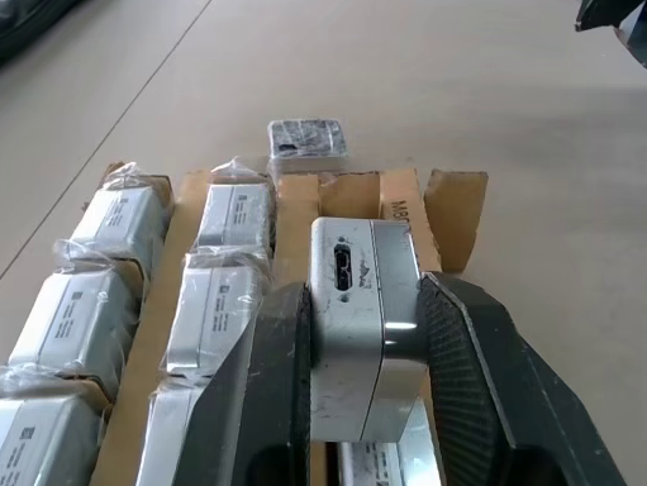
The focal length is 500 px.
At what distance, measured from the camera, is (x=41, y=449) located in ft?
0.390

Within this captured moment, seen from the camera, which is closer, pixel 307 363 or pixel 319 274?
pixel 307 363

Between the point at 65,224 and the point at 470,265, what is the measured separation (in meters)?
0.202

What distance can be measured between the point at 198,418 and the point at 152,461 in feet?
0.198

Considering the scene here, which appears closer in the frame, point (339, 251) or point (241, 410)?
point (241, 410)

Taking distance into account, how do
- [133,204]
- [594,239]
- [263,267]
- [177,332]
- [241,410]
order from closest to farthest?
[241,410], [177,332], [263,267], [133,204], [594,239]

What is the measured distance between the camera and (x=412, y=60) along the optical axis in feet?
1.337

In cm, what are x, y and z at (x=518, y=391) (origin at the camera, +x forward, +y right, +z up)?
(6.4, 2.5, -1.9)

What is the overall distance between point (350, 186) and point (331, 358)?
0.432 ft

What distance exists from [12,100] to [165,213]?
232mm

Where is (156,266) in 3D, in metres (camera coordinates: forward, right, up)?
(0.185, -0.062, -0.009)

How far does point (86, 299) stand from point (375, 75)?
0.973ft

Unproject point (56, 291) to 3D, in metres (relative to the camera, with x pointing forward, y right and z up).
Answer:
(0.158, -0.085, -0.016)

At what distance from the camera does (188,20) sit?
1.568 feet

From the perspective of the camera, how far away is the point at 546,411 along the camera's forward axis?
62 millimetres

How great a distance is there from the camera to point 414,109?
0.346 m

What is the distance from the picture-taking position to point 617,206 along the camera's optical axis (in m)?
0.266

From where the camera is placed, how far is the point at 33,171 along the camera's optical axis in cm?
28.9

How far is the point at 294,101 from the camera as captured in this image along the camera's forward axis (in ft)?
1.163

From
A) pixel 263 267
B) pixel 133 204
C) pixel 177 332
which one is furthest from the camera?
pixel 133 204

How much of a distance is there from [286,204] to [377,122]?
5.86 inches

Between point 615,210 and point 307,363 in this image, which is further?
point 615,210

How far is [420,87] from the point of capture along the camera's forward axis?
1.216ft
